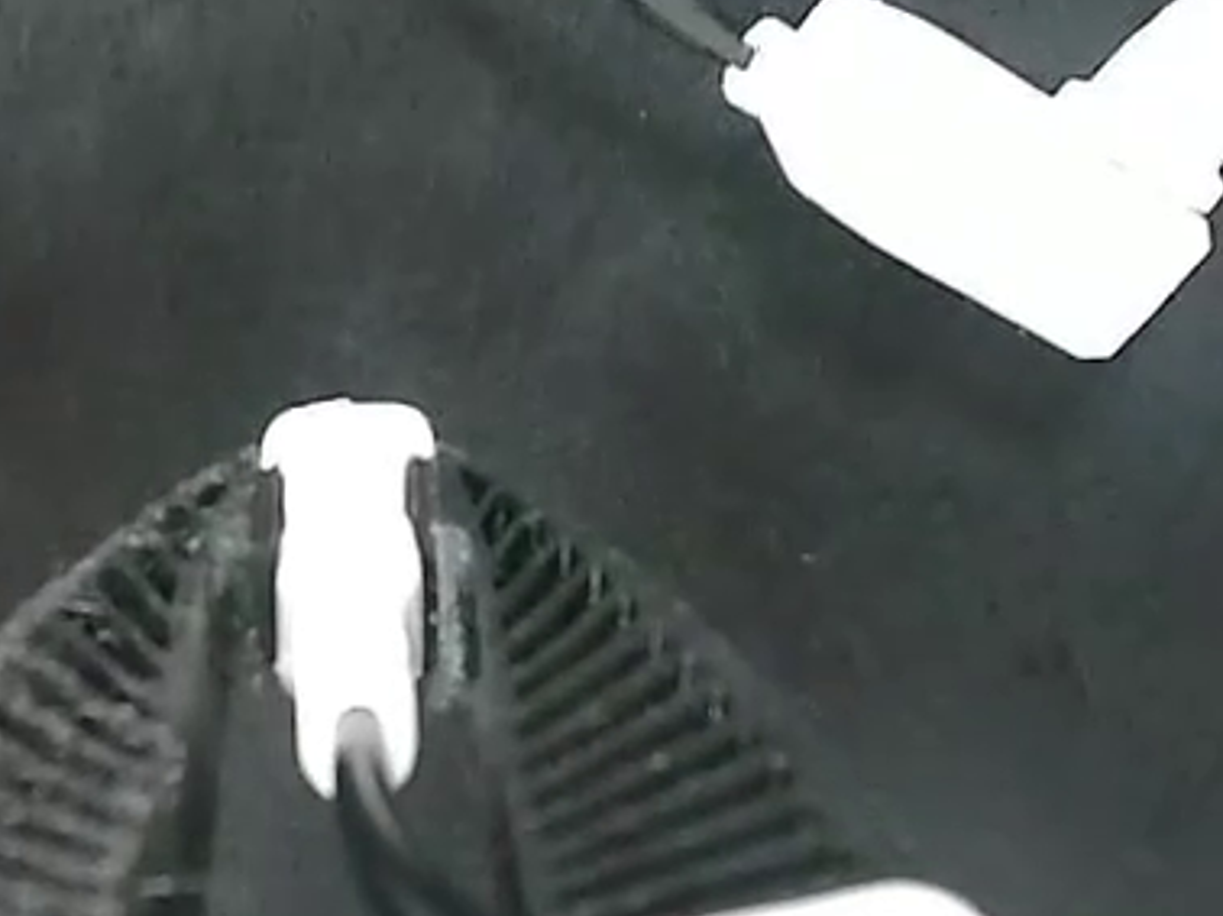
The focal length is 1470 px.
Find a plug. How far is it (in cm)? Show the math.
Position in the image: (344, 629)
Endpoints: (276, 597), (425, 597)
Span in the image = 425 - 276 = 149 px
Actual span ≈ 1.2 cm
Distance from the camera = focal length · actual span / span in the image = 1470 · 1.2 / 149 = 11.8 cm
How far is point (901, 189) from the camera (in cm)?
17.3
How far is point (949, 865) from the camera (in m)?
0.202
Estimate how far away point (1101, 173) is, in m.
0.175
